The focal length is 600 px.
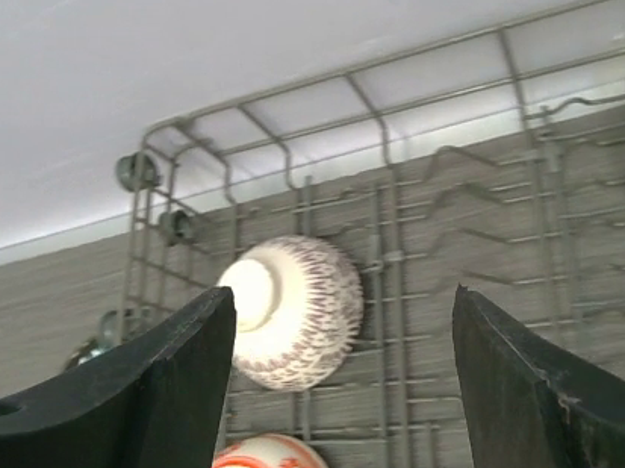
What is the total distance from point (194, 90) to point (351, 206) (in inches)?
5.64

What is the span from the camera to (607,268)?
0.356m

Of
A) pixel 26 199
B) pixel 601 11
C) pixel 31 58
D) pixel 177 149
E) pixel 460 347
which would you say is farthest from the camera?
pixel 26 199

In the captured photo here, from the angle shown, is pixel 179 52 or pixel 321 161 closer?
pixel 179 52

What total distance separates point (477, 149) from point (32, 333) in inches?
17.50

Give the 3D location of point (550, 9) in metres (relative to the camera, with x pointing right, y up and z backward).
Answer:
(0.139, 0.131, -0.337)

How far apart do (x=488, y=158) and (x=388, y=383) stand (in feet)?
0.569

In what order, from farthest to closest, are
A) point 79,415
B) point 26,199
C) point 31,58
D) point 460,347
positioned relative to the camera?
point 26,199 > point 31,58 > point 460,347 > point 79,415

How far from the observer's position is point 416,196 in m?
0.436

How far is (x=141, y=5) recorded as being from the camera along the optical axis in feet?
1.113

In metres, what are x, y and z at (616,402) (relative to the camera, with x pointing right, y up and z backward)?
(0.040, -0.022, -0.076)

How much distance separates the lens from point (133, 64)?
1.265ft

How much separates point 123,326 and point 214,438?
0.985ft

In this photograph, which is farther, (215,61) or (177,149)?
(177,149)

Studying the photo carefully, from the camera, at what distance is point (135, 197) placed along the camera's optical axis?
442 millimetres

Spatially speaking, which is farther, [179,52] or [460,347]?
[179,52]

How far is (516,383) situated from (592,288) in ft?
0.984

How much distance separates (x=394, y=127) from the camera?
443 mm

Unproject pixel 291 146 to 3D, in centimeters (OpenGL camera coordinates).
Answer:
(-1.6, 6.9, -47.3)

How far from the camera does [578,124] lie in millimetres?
396

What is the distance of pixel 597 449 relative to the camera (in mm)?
63

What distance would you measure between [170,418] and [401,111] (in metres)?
0.360

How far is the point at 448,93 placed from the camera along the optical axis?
1.346 ft
